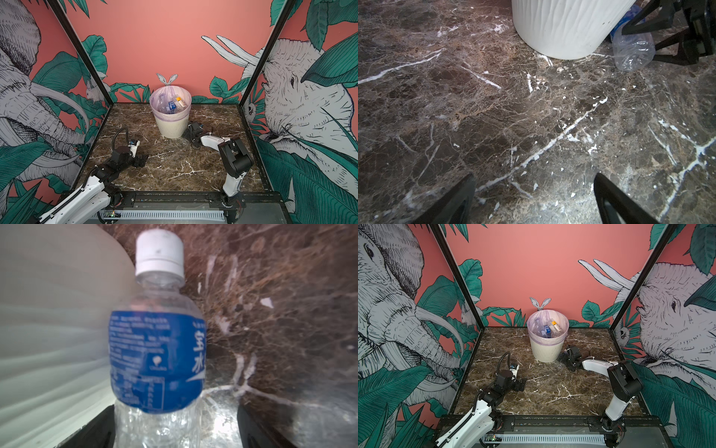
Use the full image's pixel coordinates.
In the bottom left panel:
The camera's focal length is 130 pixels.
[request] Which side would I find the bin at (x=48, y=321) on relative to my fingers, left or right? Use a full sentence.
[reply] Relative to the end effector, the bin at (x=48, y=321) falls on the left.
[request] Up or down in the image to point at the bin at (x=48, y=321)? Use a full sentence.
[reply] The gripper, to aim squarely at the bin at (x=48, y=321), must move in the image up.
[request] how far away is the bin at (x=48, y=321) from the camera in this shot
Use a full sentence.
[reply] The estimated depth of the bin at (x=48, y=321) from the camera is 6.2cm.
